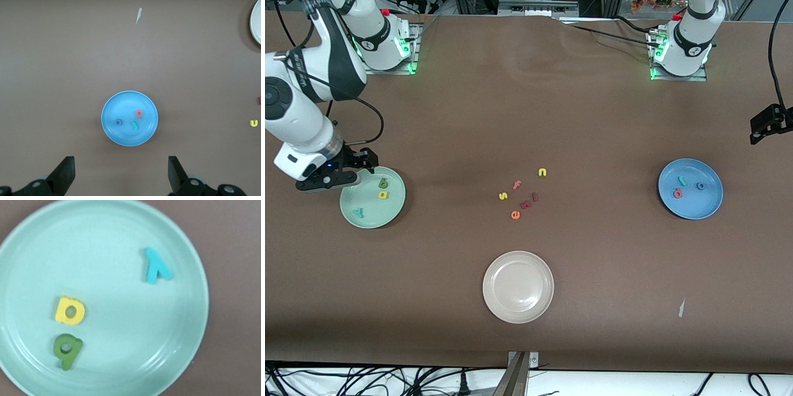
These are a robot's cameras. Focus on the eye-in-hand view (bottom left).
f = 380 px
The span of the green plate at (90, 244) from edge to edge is 20.2 cm.
